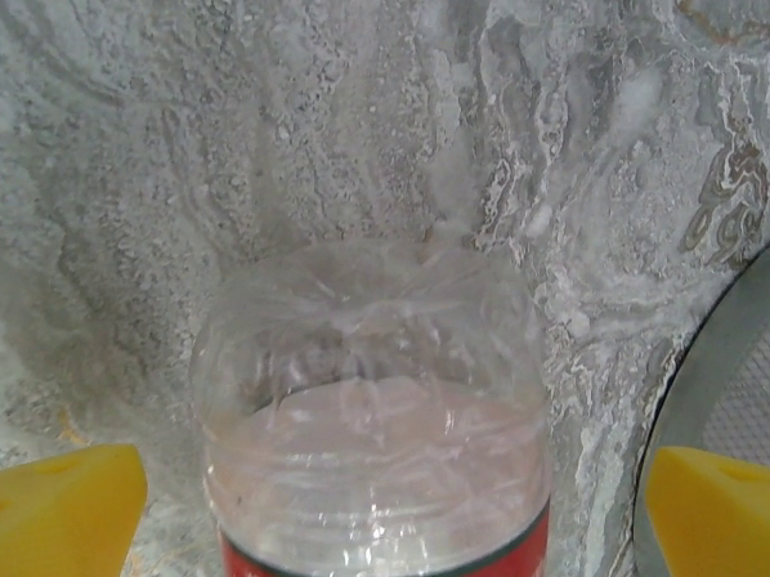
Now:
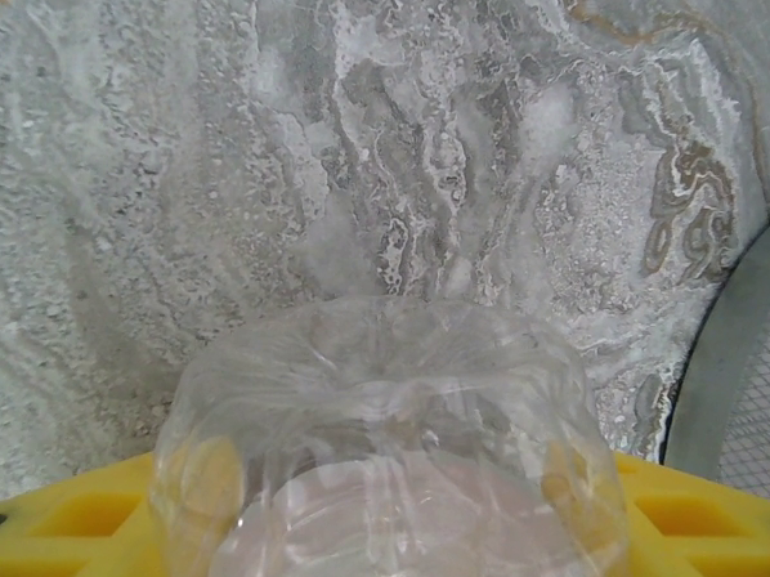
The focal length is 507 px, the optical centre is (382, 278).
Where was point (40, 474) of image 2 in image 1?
[201, 315]
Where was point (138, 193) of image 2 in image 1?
[317, 95]
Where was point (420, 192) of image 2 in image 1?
[527, 141]
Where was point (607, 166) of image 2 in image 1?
[674, 150]
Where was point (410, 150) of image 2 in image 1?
[527, 102]
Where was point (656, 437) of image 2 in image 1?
[657, 391]
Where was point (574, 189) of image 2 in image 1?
[645, 164]
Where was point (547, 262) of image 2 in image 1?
[609, 223]
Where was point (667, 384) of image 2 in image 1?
[676, 349]
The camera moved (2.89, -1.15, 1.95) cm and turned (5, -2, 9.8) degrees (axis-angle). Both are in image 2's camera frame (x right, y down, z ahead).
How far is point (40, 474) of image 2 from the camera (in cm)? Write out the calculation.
Same point in image 1: (201, 315)
Lens distortion: small
Corrected for the turn = (201, 315) rotated by (-5, 2, -9.8) degrees = (231, 388)
Disparity in x = 231 − 40 = 191 px
Pixels from centre = 231 − 382 = -151 px
Depth = (focal length × move right − pixels from centre × move ahead) ÷ disparity = (507 × 2.89 − (-151) × 1.95) ÷ 191 = (1465.23 − (-294.45)) ÷ 191 = 1759.68 ÷ 191 = 9.2 cm
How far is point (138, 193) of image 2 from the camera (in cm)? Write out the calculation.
Same point in image 1: (317, 95)
Lens distortion: small
Corrected for the turn = (317, 95) rotated by (-5, 2, -9.8) degrees = (311, 156)
Disparity in x = 311 − 138 = 173 px
Pixels from centre = 311 − 382 = -71 px
Depth = (focal length × move right − pixels from centre × move ahead) ÷ disparity = (507 × 2.89 − (-71) × 1.95) ÷ 173 = (1465.23 − (-138.45)) ÷ 173 = 1603.68 ÷ 173 = 9.3 cm
